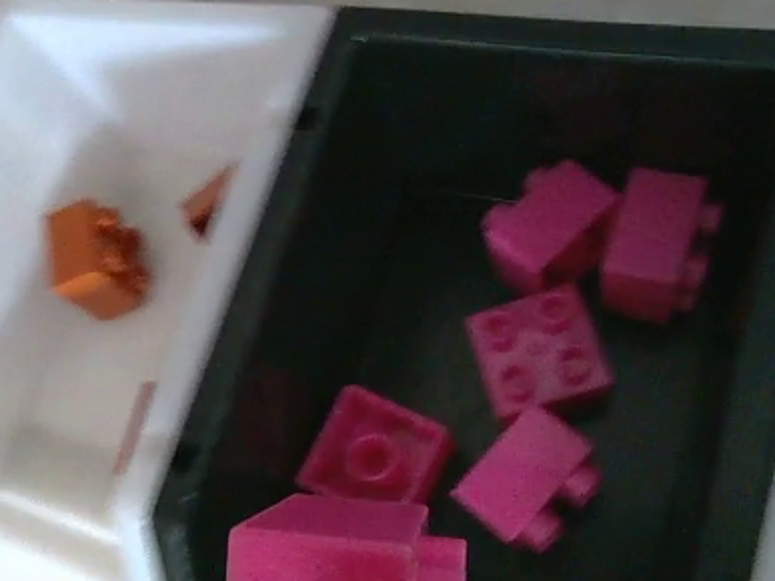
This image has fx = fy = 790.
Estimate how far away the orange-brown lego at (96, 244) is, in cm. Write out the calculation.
True size ~ 4.1 cm
Opposite edges: (92, 203), (104, 317)
Size in the image = sqrt((104 - 92)**2 + (317 - 203)**2) = 115 px
Distance = focal length * true size / size in the image = 790 * 4.1 / 115 = 28.2 cm
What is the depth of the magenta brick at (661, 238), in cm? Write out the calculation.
True size ~ 4.0 cm
Opposite edges: (640, 317), (679, 174)
Size in the image = sqrt((679 - 640)**2 + (317 - 174)**2) = 148 px
Distance = focal length * true size / size in the image = 790 * 4.0 / 148 = 21.4 cm
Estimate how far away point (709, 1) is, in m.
0.257
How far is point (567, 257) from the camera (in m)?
0.219
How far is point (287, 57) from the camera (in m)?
0.208
